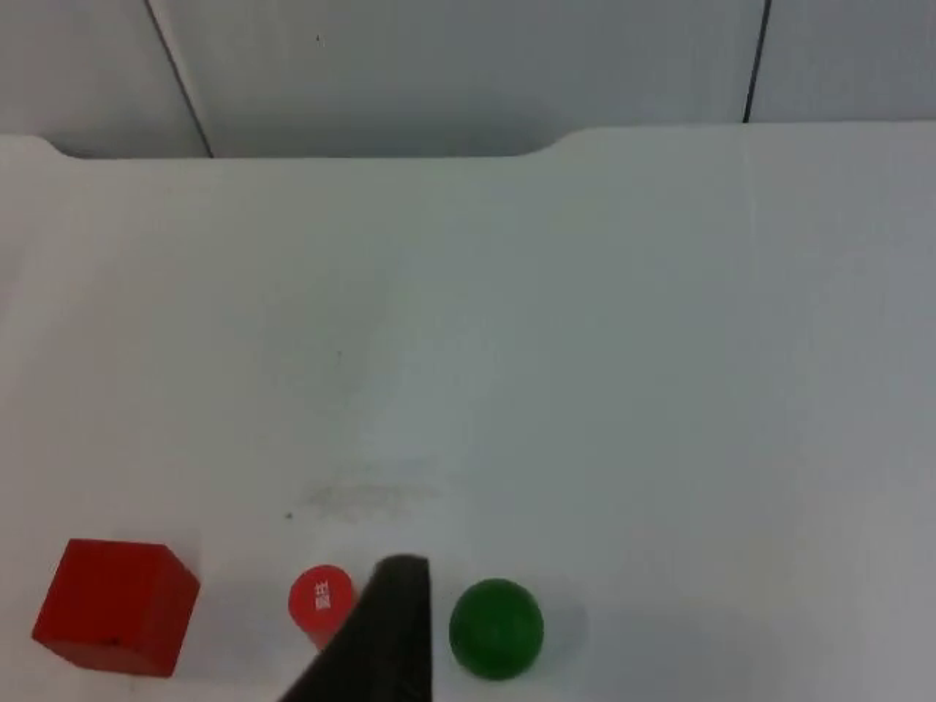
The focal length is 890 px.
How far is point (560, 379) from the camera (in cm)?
51.2
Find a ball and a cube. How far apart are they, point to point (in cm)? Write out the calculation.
Ball: at (497, 629), depth: about 39.4 cm
Cube: at (114, 604), depth: about 40.4 cm
Difference in the image plane: about 17.2 cm
Depth difference = 40.4 - 39.4 = 1.0 cm
Distance = sqrt(difference in the image plane^2 + depth difference^2) = sqrt(17.2^2 + 1.0^2) = 17.2 cm
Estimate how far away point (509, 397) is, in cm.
50.8
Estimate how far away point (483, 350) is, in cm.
52.9
